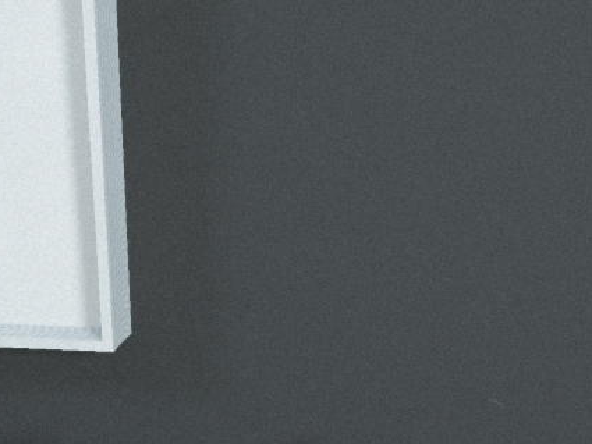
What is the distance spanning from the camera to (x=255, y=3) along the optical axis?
4.82 inches

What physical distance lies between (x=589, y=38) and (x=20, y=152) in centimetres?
13.8

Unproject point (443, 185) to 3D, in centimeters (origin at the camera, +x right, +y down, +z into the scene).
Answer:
(3.7, -0.9, 12.6)

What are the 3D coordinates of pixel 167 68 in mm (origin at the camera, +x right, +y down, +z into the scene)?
(-30, -36, 126)

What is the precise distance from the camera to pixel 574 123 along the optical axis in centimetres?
12.3

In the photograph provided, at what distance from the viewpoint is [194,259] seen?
0.132 metres

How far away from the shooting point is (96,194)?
0.118 metres

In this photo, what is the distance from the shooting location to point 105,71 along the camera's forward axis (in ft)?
0.388

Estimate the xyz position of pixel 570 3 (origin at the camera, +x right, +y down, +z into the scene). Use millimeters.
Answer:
(63, -50, 119)

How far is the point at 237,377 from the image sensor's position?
0.137 meters

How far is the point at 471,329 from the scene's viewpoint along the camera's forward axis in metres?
0.132

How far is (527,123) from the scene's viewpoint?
123mm

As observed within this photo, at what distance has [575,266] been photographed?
0.419 feet
